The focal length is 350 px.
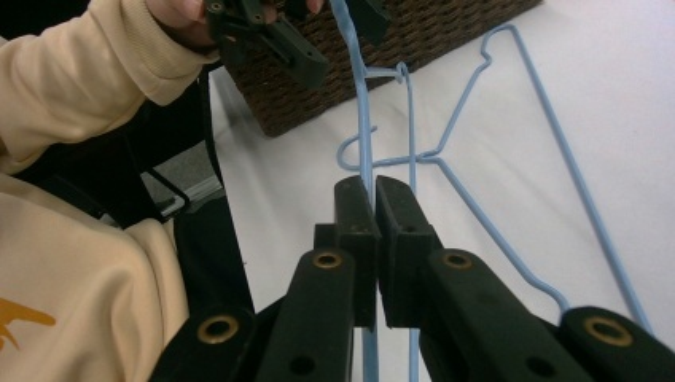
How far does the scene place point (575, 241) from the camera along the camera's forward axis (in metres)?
0.23

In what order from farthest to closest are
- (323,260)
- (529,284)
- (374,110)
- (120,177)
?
1. (120,177)
2. (374,110)
3. (529,284)
4. (323,260)

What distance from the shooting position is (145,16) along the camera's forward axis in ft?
0.94

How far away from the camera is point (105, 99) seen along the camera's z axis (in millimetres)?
353

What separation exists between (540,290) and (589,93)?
7.84 inches

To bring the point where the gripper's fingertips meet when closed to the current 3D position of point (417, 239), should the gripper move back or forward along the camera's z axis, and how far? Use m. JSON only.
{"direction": "back", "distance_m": 0.037}

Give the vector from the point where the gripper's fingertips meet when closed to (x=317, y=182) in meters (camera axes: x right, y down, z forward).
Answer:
(-0.028, -0.015, 0.230)

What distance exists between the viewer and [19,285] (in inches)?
12.18

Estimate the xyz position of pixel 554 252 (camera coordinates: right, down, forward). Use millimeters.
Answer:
(147, 42, 232)

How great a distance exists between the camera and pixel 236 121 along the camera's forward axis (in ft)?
1.49

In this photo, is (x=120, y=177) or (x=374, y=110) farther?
(x=120, y=177)

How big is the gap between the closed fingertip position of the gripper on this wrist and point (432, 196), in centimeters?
19.3

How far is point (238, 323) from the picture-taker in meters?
0.06

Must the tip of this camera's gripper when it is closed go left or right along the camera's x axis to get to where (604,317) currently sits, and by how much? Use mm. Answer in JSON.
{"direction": "right", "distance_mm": 36}

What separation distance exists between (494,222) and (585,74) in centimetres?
18.8

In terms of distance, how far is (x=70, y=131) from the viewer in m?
0.38

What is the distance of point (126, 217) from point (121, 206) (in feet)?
0.08

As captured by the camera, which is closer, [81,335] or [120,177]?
[81,335]

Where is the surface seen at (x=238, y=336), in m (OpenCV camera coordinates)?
(-0.016, 0.023, 0.055)

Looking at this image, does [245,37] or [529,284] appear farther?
[529,284]

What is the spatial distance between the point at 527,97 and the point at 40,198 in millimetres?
512

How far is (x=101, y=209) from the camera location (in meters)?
0.54

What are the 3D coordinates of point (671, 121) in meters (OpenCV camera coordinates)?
(0.258, -0.053, 0.266)

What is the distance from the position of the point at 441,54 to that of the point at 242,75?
22.9 centimetres

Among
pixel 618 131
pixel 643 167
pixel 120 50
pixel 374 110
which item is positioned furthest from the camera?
pixel 374 110

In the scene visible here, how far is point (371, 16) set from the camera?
229 millimetres

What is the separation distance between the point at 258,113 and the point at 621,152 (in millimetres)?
331
